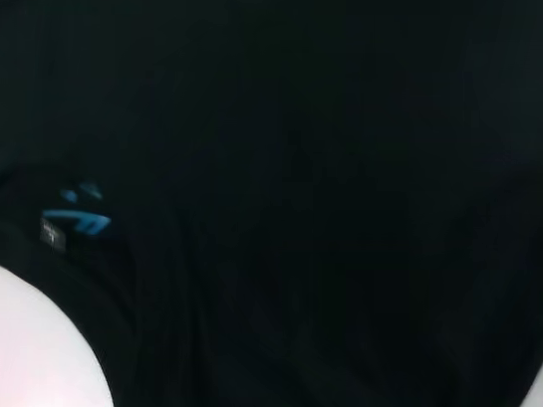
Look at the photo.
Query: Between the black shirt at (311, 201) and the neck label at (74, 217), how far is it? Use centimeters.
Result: 13.2 cm
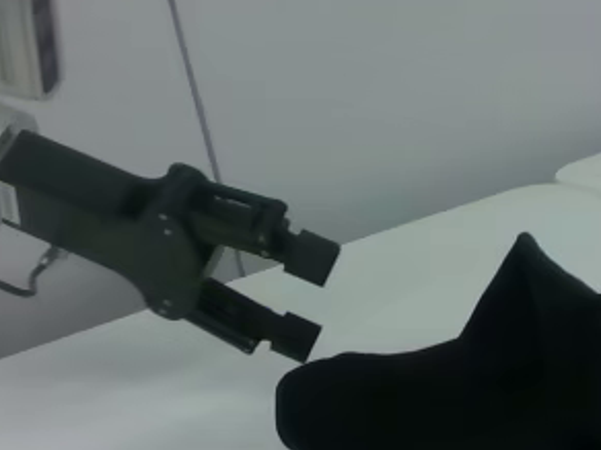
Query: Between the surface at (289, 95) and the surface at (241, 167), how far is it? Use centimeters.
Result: 6.0 cm
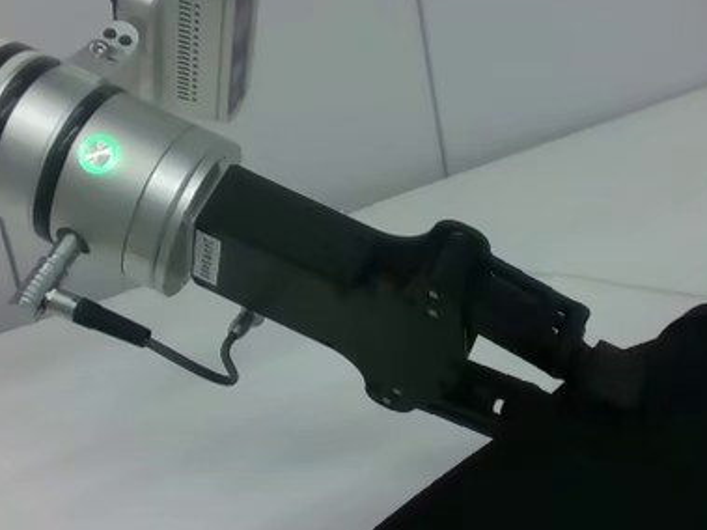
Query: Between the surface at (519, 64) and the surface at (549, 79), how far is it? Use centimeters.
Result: 4.0 cm
